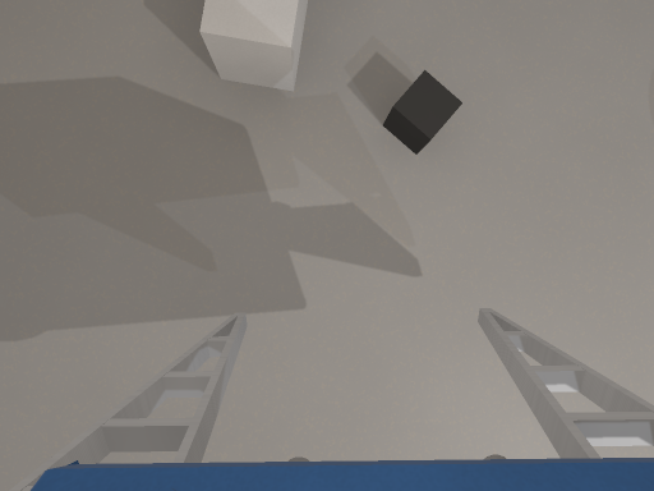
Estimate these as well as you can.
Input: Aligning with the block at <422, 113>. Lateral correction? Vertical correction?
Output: Correction is 25 millimetres right and 72 millimetres up.
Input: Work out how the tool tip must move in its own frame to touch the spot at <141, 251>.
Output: 94 millimetres left, 16 millimetres up and 25 millimetres forward in the gripper frame.
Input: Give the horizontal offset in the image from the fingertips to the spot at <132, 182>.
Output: Roughly 99 millimetres left.
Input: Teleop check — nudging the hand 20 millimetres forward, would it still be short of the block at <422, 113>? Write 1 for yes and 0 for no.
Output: 1
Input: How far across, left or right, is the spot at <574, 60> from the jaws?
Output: Should be 103 millimetres right.
